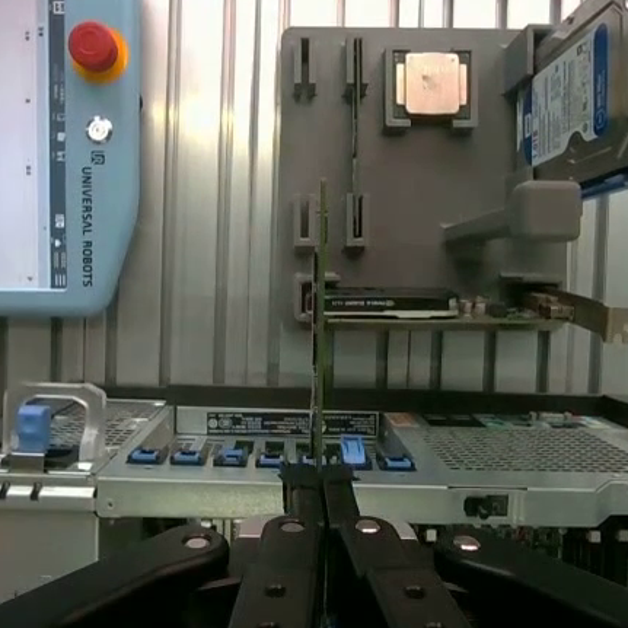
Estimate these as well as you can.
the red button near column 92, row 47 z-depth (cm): 35.6
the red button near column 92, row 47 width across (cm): 2.9
